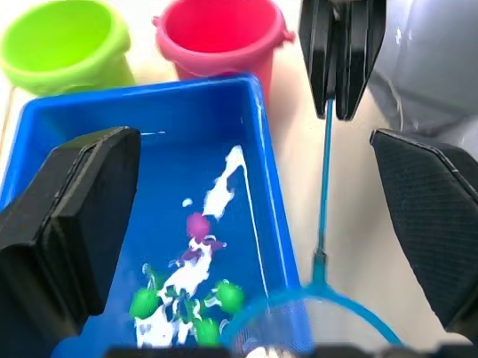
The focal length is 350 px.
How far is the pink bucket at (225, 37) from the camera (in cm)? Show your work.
Real size ≈ 11.0 cm
Edges: (154, 17), (274, 52)
Size in the image = √((274 - 154)² + (52 - 17)²) = 125 px
Depth = focal length × real size / size in the image = 350 × 11.0 / 125 = 30.8 cm
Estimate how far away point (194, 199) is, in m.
0.296
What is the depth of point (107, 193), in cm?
7.0
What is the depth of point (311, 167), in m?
0.323
